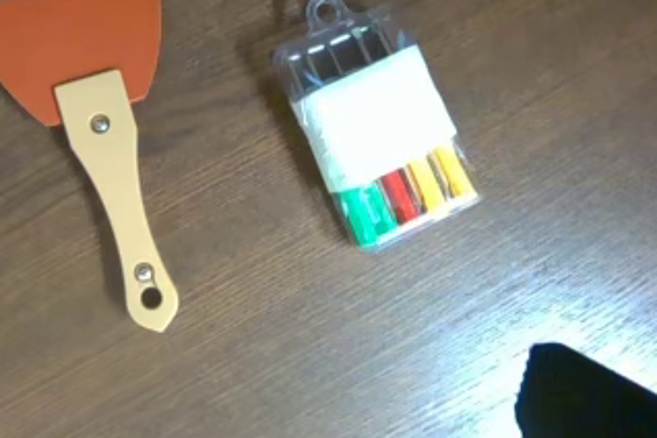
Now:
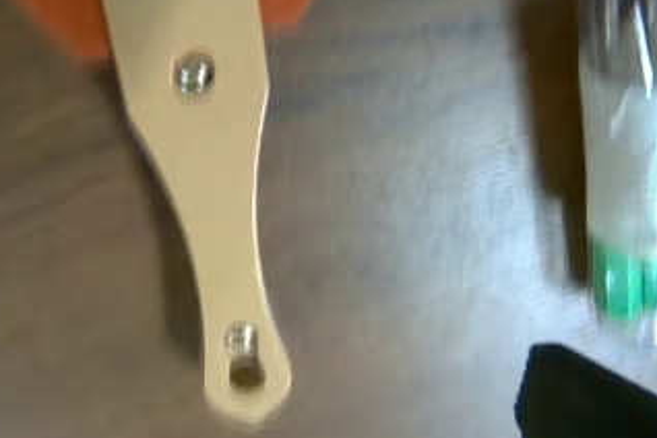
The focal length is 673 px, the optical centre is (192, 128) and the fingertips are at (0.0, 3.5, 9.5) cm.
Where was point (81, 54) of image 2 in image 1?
[48, 123]
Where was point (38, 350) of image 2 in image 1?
[33, 310]
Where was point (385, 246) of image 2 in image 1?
[224, 223]
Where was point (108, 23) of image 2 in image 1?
[59, 107]
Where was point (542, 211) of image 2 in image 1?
[308, 194]
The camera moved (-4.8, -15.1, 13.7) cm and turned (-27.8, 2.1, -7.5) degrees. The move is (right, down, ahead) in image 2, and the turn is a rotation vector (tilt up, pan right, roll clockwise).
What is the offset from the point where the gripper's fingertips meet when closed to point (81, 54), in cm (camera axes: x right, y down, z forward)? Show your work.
Same point in image 1: (48, 123)
Lens distortion: small
With the camera's turn undone = (48, 123) rotated by (27.8, -2.1, 7.5) degrees = (25, -259)
Parallax in y = -259 - 54 = -313 px
Pixels from centre = -259 - 128 = -387 px
Depth = (focal length * move down - pixels from centre * move ahead) / parallax = (673 * (-15.1) - (-387) * 13.7) / (-313) = (-10162.3 - (-5301.9)) / (-313) = -4860.4 / (-313) = 15.5 cm
Right of the camera = (x - centre x) * depth / focal length = (81 - 192) * 15.5 / 673 = -2.6 cm
Down from the camera = (y - centre y) * depth / focal length = (54 - 128) * 15.5 / 673 = -1.7 cm
Offset = (right, down, depth) - fingertips = (-2.6, -1.7, 15.5) - (0.0, 3.5, 9.5) = (-2.6, -5.2, 6.0) cm
Would the fingertips close on that exact spot? no
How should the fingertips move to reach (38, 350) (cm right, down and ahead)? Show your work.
Same point in image 1: (33, 310)
Lens distortion: small
With the camera's turn undone = (33, 310) rotated by (27.8, -2.1, 7.5) degrees = (6, -47)
Parallax in y = -47 - 350 = -397 px
Pixels from centre = -47 - 128 = -175 px
Depth = (focal length * move down - pixels from centre * move ahead) / parallax = (673 * (-15.1) - (-175) * 13.7) / (-397) = (-10162.3 - (-2397.5)) / (-397) = -7764.8 / (-397) = 19.6 cm
Right of the camera = (x - centre x) * depth / focal length = (38 - 192) * 19.6 / 673 = -4.5 cm
Down from the camera = (y - centre y) * depth / focal length = (350 - 128) * 19.6 / 673 = 6.5 cm
Offset = (right, down, depth) - fingertips = (-4.5, 6.5, 19.6) - (0.0, 3.5, 9.5) = (-4.5, 3.0, 10.1) cm
Would the fingertips close on that exact spot? no
